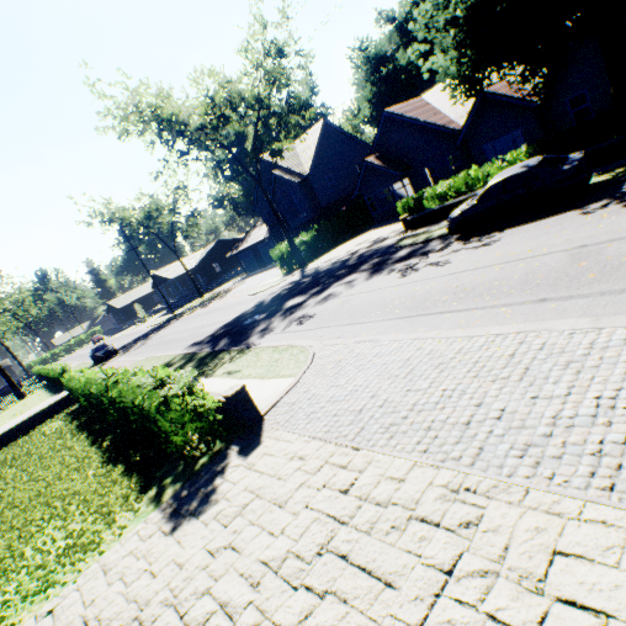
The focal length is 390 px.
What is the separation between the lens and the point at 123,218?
53141 mm

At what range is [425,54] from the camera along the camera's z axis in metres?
62.9

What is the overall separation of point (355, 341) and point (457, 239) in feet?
25.9

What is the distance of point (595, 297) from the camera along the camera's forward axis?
6.93 metres

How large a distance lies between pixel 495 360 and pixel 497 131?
78.9 feet

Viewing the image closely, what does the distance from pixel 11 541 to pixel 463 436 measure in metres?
10.5

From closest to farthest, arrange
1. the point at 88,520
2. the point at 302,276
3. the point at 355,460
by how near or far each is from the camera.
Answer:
1. the point at 355,460
2. the point at 88,520
3. the point at 302,276

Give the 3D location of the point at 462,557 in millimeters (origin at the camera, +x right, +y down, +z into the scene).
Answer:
(1447, 2371, 3783)

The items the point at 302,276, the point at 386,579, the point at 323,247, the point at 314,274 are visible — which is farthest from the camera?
the point at 323,247

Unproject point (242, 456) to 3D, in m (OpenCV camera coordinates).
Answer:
(-1.41, 2.84, 7.74)

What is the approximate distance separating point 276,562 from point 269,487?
157cm

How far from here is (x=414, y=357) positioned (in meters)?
8.00

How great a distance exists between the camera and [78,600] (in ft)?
19.6

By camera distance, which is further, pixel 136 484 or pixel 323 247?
pixel 323 247

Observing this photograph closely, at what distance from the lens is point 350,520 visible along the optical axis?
16.0ft

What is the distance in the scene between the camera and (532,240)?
11.3 metres

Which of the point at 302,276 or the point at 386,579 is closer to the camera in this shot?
the point at 386,579

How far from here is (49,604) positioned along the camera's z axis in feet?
20.5

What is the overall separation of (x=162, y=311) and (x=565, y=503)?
264 feet

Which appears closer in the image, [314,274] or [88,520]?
[88,520]

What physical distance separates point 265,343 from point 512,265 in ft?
29.2

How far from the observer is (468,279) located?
10863 millimetres

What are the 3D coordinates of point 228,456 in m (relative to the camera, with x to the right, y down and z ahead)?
(-1.74, 2.95, 8.01)
